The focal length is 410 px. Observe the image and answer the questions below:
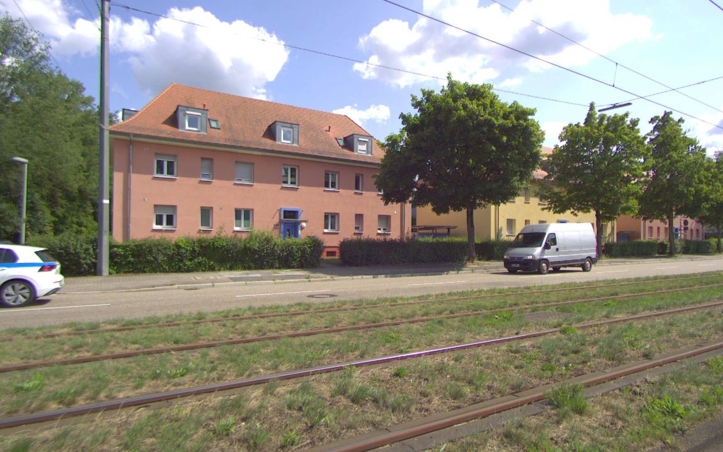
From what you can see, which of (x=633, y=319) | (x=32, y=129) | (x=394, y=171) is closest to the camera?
(x=633, y=319)

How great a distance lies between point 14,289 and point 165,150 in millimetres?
15702

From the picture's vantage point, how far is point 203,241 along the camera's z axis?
1830cm

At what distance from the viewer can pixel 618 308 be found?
291 inches

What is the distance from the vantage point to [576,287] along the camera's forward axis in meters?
10.5

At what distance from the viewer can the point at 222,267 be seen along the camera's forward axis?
18338 millimetres

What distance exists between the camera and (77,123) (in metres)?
48.9

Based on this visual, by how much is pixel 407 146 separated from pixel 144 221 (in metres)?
15.2

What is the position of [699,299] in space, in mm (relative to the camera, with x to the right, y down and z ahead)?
(7084, 1481, 8527)

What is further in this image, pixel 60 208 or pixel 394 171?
pixel 60 208

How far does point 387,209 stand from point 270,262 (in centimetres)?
1365

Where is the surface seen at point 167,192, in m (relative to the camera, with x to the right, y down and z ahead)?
(-11.21, -1.87, 23.50)

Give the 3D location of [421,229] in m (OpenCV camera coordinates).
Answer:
(5.07, 0.27, 34.75)

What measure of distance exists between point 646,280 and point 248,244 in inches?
611

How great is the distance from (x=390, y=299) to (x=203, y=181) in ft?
64.9

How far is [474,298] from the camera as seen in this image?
8254 millimetres

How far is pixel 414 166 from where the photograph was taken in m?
21.8

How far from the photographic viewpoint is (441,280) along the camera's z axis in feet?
47.1

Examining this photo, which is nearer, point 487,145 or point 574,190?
point 487,145

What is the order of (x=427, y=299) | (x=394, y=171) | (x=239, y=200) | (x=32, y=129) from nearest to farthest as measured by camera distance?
(x=427, y=299) → (x=394, y=171) → (x=239, y=200) → (x=32, y=129)

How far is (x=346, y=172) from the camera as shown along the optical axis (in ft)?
97.4

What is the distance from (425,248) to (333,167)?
911cm
